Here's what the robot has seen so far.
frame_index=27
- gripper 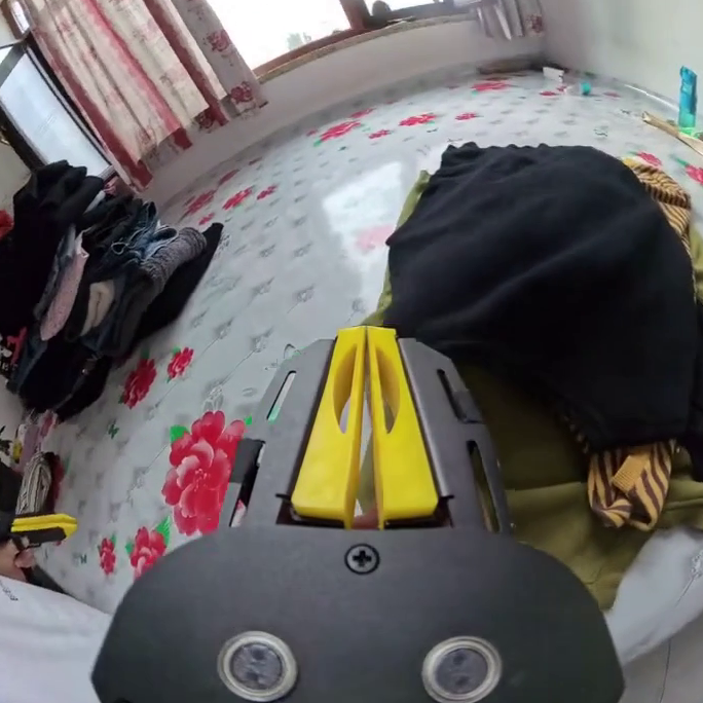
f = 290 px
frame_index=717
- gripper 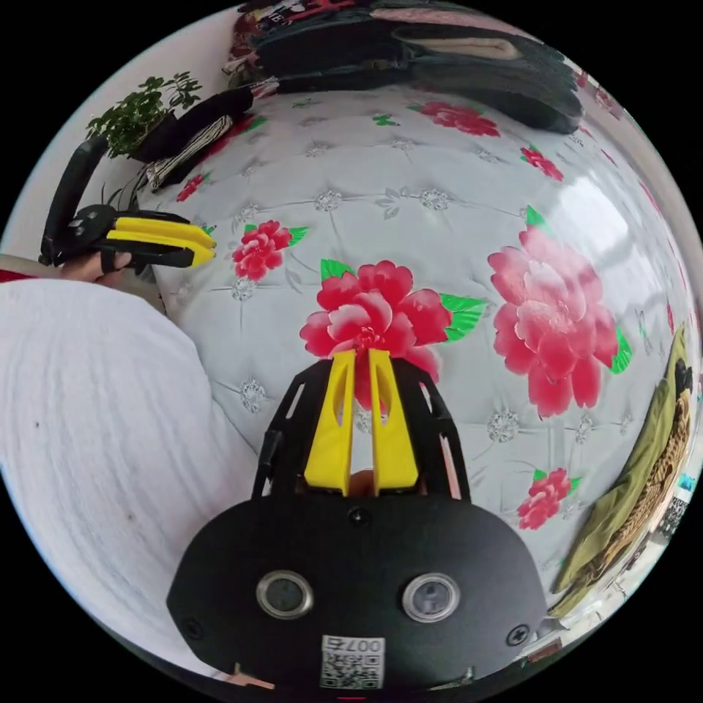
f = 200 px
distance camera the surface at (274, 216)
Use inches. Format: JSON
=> {"result_in": 6.0}
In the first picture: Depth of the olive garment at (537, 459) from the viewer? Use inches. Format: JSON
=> {"result_in": 9.4}
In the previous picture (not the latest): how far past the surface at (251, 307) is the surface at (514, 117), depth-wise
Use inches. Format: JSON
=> {"result_in": 3.5}
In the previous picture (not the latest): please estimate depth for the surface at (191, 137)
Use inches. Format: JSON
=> {"result_in": 46.0}
